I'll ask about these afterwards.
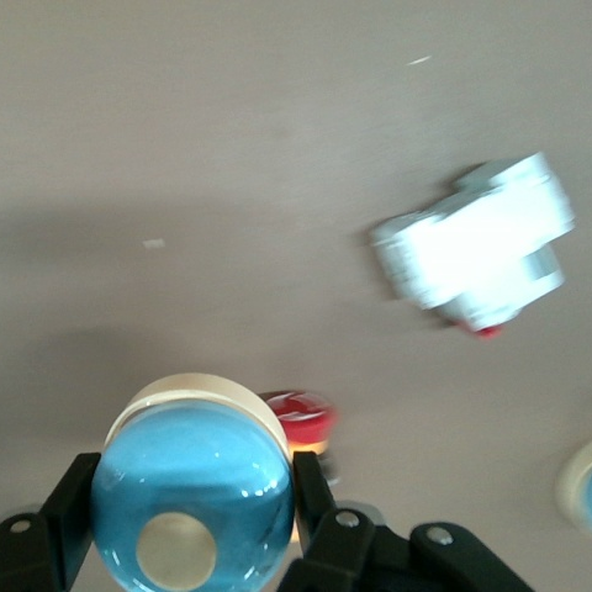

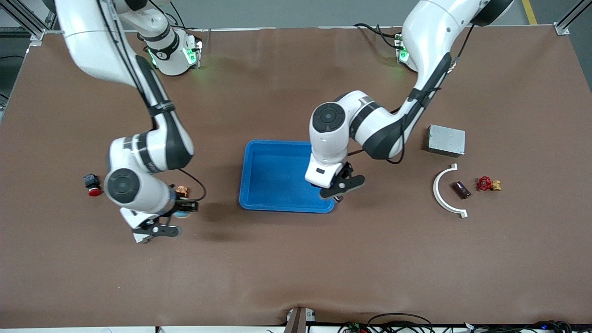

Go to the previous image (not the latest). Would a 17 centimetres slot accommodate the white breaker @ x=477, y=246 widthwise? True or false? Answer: true
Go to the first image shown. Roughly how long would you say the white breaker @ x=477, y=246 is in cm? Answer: 10.9 centimetres
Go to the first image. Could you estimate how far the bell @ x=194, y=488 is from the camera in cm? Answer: 12.5 centimetres
